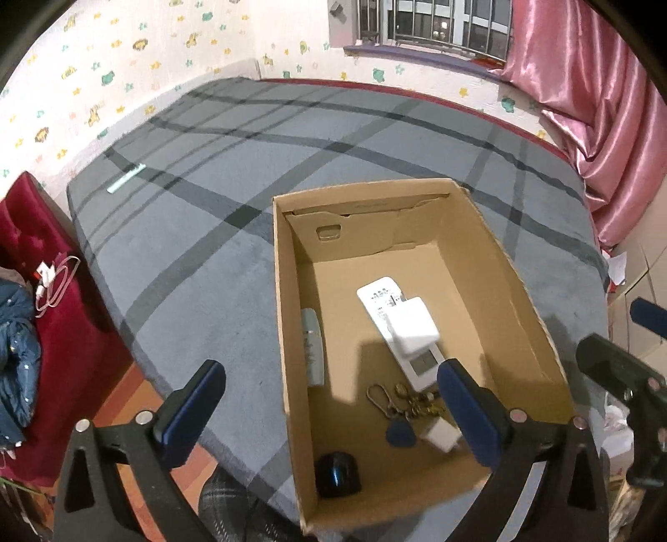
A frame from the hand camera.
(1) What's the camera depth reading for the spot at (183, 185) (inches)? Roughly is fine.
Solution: Roughly 21 inches.
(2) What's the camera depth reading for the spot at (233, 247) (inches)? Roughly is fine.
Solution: Roughly 15 inches.
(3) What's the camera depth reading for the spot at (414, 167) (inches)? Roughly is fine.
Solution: Roughly 20 inches.
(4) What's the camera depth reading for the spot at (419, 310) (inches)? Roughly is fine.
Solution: Roughly 10 inches.
